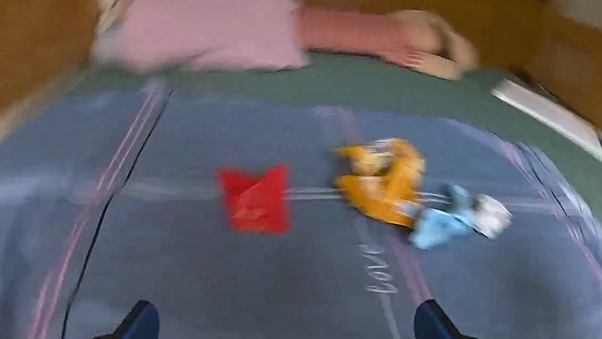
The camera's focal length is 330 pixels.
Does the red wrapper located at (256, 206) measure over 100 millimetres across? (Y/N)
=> N
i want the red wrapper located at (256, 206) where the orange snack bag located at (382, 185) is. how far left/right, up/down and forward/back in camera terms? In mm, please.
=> right: 130 millimetres / up: 22 millimetres / forward: 12 millimetres
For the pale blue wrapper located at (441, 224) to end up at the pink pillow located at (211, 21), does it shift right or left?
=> left
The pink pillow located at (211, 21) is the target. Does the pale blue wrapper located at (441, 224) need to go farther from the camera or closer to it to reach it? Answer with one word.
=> farther
